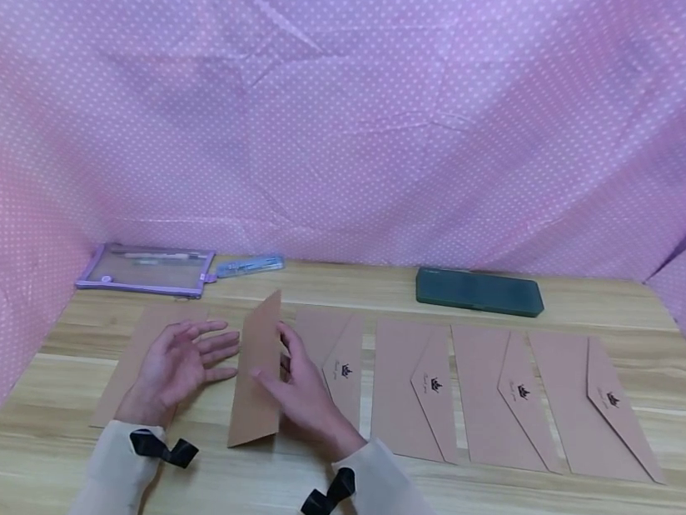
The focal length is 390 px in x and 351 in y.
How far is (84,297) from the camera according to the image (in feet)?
2.031

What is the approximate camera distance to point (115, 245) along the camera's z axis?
70.6 centimetres

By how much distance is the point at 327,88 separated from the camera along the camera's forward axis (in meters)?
0.511

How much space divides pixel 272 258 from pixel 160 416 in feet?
1.140

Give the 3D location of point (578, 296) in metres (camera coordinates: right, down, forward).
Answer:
(0.400, 0.074, 0.709)

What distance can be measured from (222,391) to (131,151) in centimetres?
41.5

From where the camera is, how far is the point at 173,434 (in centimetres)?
49.0

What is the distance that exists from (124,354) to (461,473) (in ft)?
1.609

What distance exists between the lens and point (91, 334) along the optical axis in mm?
569

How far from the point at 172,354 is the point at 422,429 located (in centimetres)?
34.1

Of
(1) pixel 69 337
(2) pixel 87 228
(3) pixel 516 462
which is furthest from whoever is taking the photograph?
(2) pixel 87 228

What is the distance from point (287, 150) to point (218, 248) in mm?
251

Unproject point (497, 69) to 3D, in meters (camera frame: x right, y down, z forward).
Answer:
(0.166, -0.228, 0.441)

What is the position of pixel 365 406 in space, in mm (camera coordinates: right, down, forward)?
(29, 227, 536)

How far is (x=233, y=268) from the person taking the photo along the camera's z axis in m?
0.683

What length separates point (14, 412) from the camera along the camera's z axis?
0.489 metres

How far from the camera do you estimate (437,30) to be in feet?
1.473

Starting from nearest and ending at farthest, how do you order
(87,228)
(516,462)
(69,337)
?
(516,462), (69,337), (87,228)

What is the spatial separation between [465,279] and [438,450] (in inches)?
11.83

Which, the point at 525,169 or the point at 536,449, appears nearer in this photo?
the point at 536,449

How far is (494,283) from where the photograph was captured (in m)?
0.677

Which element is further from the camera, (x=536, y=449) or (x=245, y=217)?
(x=245, y=217)

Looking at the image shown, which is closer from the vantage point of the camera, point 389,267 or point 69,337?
point 69,337
